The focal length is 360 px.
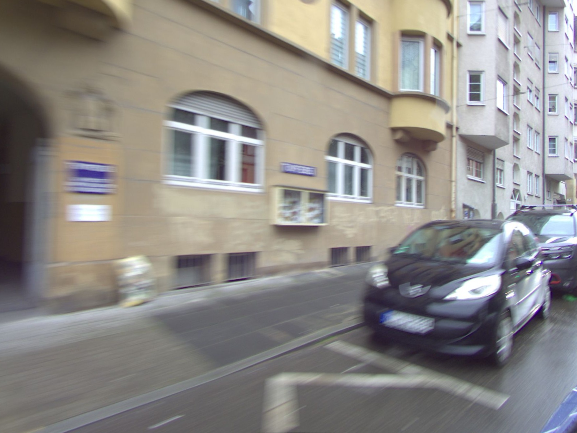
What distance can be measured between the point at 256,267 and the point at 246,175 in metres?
1.87

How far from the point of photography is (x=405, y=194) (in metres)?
11.3

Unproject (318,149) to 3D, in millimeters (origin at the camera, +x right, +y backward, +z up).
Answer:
(698, -8325, 1492)

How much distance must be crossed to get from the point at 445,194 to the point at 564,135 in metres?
16.7

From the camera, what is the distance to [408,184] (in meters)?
12.1

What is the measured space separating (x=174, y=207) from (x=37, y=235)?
6.99 ft

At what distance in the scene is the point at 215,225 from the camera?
6.48 m

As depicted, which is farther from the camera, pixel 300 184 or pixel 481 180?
pixel 481 180

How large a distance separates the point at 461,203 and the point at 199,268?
11.1 m

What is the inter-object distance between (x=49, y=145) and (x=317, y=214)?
5.22 m

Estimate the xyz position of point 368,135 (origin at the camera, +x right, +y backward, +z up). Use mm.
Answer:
(2199, -9734, 2133)

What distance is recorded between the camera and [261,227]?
7.21 m

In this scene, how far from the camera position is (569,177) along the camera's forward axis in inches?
1017

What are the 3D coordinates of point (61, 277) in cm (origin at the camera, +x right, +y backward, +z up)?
(-292, -470, -75)

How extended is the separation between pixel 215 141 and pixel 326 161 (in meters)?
3.26

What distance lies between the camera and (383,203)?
10.2 meters

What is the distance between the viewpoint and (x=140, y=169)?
221 inches

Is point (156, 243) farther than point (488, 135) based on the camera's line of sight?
No

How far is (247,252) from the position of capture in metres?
7.34

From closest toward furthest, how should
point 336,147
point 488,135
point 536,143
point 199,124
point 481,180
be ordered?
point 199,124, point 336,147, point 488,135, point 481,180, point 536,143

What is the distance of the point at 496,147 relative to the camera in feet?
53.8

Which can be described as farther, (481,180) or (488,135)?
(481,180)

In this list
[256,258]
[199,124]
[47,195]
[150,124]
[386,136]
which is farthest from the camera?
[386,136]
